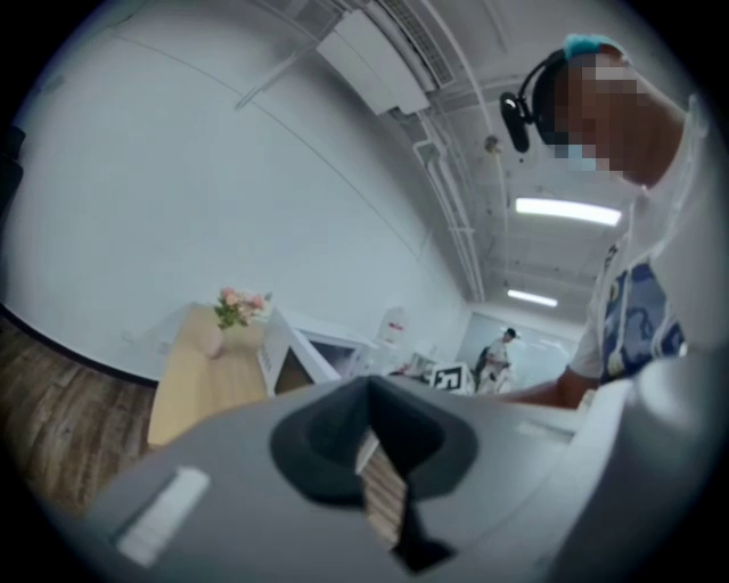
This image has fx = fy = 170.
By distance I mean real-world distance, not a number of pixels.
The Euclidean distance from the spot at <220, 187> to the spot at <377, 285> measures 1.70 m.
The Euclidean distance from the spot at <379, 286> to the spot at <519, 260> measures 3.99 m.
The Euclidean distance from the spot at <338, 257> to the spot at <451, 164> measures 1.90 m.
